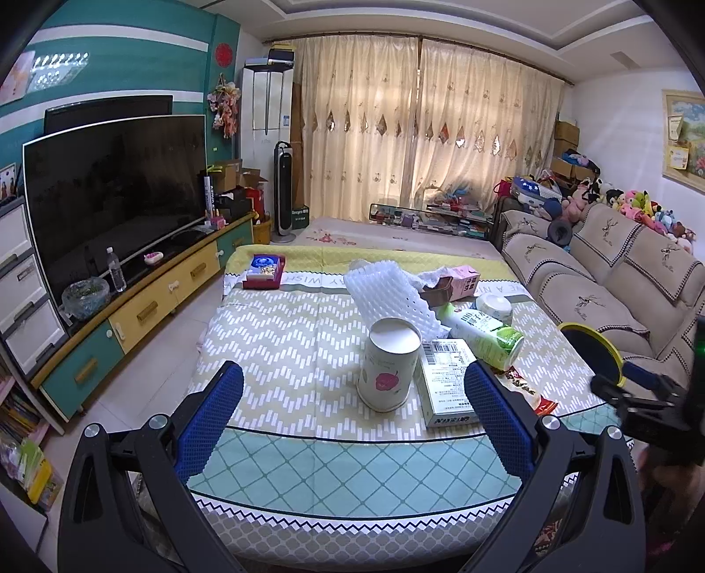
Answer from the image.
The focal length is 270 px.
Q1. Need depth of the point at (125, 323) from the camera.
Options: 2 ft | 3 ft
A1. 3 ft

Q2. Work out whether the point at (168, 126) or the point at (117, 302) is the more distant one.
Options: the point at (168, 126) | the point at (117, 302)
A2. the point at (168, 126)

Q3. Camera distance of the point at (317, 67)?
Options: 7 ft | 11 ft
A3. 7 ft

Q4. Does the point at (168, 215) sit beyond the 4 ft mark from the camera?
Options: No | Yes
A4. Yes

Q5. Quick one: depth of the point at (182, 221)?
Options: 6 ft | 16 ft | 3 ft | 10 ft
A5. 6 ft

